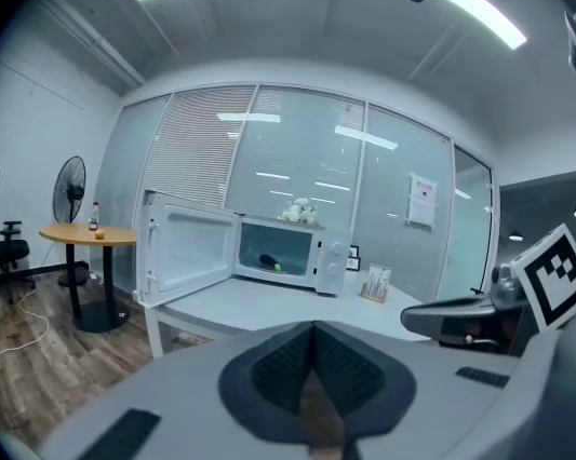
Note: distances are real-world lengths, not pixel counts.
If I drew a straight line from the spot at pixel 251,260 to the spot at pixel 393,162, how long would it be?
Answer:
I'd say 1.45 metres.
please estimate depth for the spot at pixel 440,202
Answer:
It's 1.21 metres away.
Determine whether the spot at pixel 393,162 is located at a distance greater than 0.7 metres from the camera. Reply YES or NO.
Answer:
YES
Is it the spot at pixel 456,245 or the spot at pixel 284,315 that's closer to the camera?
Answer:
Looks like the spot at pixel 284,315.
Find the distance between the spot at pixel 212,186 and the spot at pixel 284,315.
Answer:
My estimate is 1.33 metres.
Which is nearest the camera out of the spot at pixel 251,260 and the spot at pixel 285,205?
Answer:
Looks like the spot at pixel 251,260.
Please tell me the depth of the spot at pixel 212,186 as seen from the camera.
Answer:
It's roughly 1.37 metres from the lens.
